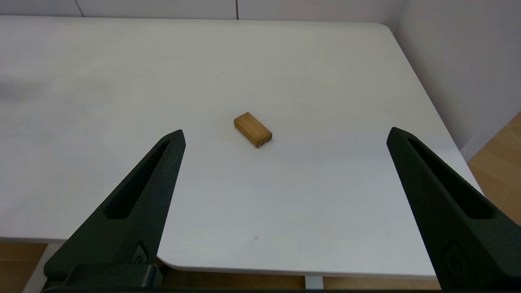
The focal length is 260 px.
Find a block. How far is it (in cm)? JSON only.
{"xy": [248, 125], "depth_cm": 39.8}
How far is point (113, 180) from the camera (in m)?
0.352
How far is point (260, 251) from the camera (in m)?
0.291
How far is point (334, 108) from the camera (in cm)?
45.4
